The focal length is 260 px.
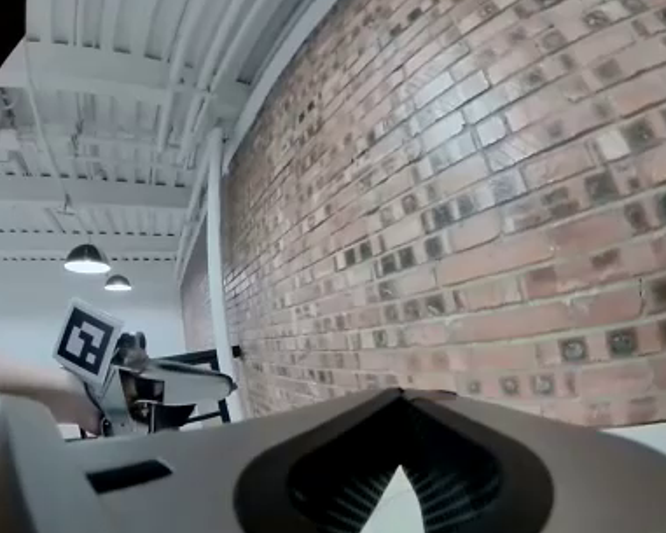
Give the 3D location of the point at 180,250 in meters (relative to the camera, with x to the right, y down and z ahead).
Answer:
(-2.304, -0.222, 3.910)

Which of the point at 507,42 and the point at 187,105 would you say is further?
the point at 187,105

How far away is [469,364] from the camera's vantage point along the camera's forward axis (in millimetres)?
464

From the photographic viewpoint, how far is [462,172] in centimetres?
47.1

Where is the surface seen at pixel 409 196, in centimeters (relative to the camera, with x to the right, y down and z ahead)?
(17.6, -16.6, 58.8)

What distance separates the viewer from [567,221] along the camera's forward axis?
0.309 metres

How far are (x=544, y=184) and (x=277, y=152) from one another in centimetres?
119.9

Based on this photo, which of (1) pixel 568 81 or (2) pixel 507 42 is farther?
(2) pixel 507 42

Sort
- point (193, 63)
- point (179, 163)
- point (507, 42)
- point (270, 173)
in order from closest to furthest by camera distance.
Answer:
point (507, 42) < point (270, 173) < point (193, 63) < point (179, 163)

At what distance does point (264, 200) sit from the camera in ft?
4.486

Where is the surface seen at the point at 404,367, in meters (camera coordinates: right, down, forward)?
(0.168, 0.253, 0.610)

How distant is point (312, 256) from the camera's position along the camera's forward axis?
96.5 cm

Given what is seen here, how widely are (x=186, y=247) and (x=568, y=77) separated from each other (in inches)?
173.85

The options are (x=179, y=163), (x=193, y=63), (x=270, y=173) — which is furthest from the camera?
(x=179, y=163)

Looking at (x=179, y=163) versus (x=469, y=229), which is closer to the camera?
(x=469, y=229)

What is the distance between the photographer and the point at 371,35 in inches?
27.71

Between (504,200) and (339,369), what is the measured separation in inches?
27.51

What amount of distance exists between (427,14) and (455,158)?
1.528 ft

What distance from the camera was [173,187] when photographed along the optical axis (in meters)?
3.126

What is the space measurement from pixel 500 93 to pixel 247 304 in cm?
160.2

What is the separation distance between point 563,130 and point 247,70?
2335mm

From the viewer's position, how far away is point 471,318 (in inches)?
18.16

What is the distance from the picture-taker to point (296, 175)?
1.080m
